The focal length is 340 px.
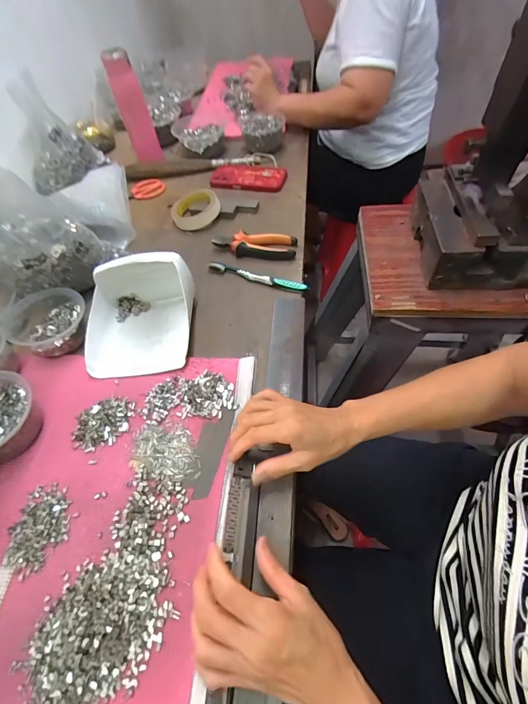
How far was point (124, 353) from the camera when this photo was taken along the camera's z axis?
0.495 metres

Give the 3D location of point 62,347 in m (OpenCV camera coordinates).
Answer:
(-0.298, -0.006, 0.499)

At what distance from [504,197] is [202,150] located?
0.659 metres

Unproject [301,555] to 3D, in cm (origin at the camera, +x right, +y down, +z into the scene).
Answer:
(5.9, 32.0, 53.2)

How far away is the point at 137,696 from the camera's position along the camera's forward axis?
288 mm

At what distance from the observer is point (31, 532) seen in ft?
1.191

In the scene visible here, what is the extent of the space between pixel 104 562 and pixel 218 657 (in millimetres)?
155

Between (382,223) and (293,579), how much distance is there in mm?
647

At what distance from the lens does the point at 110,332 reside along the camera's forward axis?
1.705ft

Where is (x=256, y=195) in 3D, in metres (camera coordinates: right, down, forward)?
(-0.016, -0.332, 0.719)

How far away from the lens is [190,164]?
0.795 metres

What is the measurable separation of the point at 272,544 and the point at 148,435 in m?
0.193

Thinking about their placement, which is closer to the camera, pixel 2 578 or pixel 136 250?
pixel 2 578

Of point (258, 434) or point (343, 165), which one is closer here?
point (258, 434)

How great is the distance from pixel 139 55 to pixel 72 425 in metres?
1.340

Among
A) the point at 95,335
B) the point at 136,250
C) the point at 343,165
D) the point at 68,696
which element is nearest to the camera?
the point at 68,696

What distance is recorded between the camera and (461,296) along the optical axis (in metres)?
0.564

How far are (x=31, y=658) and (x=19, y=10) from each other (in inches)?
51.86

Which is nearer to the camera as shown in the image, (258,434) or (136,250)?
(258,434)

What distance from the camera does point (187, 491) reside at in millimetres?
380

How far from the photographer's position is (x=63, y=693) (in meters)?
0.286

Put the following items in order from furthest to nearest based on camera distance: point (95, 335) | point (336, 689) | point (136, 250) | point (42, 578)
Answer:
point (136, 250), point (95, 335), point (42, 578), point (336, 689)

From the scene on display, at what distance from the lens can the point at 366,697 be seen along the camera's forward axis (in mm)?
256
